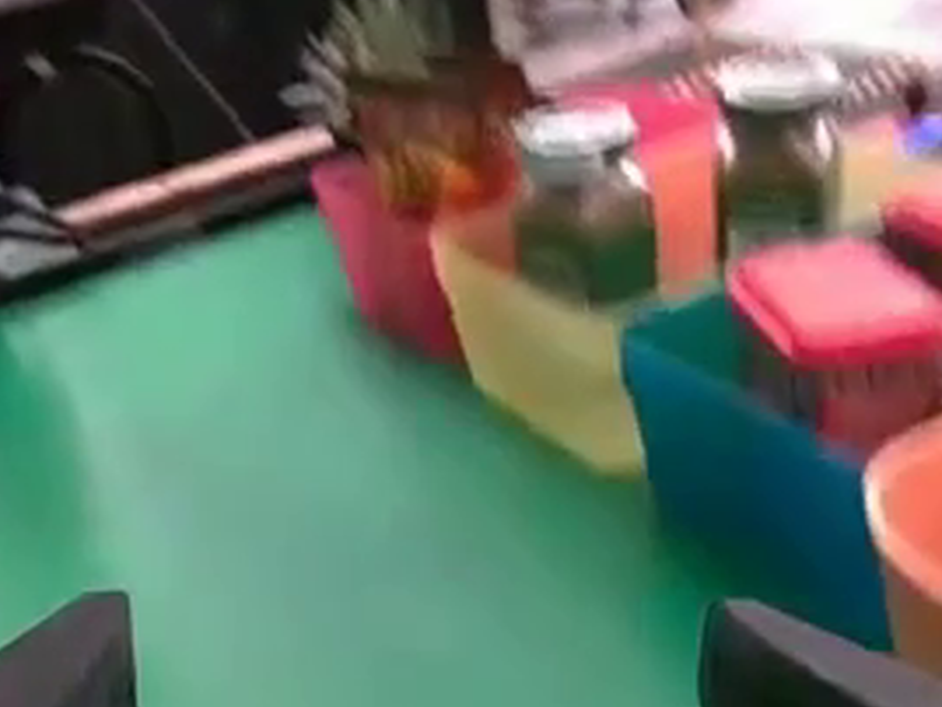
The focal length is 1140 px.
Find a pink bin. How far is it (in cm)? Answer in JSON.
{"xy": [379, 250], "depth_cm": 53.2}
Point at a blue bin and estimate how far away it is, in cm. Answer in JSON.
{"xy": [726, 474], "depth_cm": 34.5}
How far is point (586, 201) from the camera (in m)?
0.41
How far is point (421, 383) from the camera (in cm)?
51.4
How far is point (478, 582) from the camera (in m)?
0.38
